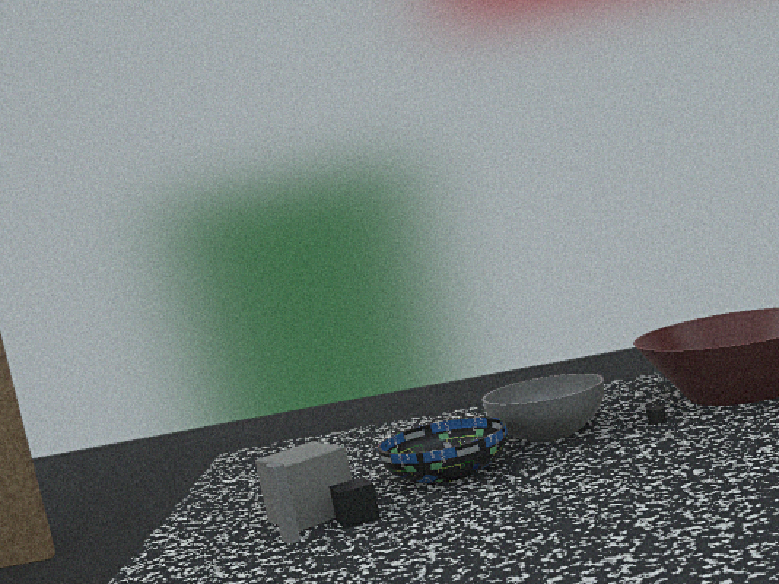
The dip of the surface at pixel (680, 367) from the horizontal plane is 54°.
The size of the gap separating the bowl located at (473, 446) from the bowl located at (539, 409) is 1.0 cm.
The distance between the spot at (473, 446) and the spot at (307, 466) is 14.2 cm.
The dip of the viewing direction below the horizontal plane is 5°.
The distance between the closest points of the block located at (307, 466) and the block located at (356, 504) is 0.5 cm.
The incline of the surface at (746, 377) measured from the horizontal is 54°.
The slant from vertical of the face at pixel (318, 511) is 0°.
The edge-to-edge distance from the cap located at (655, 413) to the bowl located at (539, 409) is 4.2 cm.
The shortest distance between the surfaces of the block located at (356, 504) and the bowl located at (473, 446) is 4.2 cm.
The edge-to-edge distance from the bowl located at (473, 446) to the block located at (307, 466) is 4.3 cm.
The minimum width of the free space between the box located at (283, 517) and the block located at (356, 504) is 3.7 cm.
